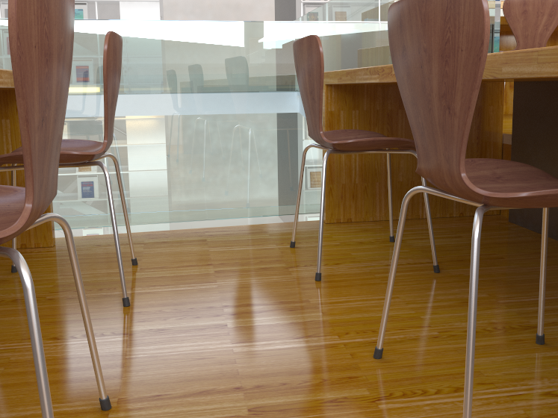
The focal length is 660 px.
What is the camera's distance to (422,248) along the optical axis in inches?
88.3

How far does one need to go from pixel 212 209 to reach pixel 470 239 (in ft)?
3.24

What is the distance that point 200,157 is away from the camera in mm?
2570

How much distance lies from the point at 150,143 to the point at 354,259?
92 cm

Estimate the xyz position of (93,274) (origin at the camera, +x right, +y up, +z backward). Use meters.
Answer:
(-0.56, -0.20, -2.01)

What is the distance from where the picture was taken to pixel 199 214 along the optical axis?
2.61 metres

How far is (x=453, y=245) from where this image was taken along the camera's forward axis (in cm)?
228

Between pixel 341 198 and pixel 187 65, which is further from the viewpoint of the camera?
pixel 341 198

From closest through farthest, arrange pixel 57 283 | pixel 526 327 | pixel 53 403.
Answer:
pixel 53 403 < pixel 526 327 < pixel 57 283

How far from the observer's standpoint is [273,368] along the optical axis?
51.8 inches

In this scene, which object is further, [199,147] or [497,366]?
[199,147]

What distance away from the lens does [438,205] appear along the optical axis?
274 cm

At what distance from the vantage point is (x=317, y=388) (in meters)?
1.23

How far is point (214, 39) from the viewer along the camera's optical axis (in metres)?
2.51

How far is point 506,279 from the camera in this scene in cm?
187

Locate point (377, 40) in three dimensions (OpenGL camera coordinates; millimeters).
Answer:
(399, 682, -2660)

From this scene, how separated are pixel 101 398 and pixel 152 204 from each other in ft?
4.78

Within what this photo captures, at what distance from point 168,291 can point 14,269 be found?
550mm

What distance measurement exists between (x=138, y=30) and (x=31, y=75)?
1.80 meters

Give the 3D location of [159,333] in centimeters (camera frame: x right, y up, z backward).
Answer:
(-27, -28, -152)

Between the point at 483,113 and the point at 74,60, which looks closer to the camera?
the point at 74,60

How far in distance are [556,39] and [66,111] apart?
346cm

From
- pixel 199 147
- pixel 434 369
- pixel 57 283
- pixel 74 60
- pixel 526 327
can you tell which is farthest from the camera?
pixel 199 147
